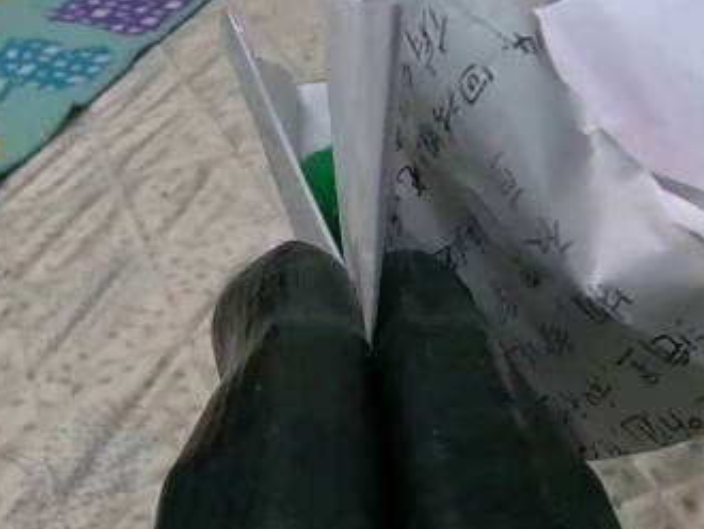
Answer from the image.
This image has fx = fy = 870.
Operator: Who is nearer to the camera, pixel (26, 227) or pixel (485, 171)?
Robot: Depth-wise, of pixel (26, 227) and pixel (485, 171), the nearer is pixel (485, 171).
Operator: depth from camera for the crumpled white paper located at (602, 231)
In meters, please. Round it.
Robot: Along the camera's viewing axis, the crumpled white paper located at (602, 231) is 0.10 metres out.
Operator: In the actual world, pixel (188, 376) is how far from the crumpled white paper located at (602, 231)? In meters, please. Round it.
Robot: The distance separating pixel (188, 376) and the crumpled white paper located at (602, 231) is roughly 0.46 metres.
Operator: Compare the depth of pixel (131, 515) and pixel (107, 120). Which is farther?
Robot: Of pixel (131, 515) and pixel (107, 120), the one farther from the camera is pixel (107, 120).
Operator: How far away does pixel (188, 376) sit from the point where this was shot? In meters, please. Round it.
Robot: Pixel (188, 376) sits 0.53 metres from the camera.
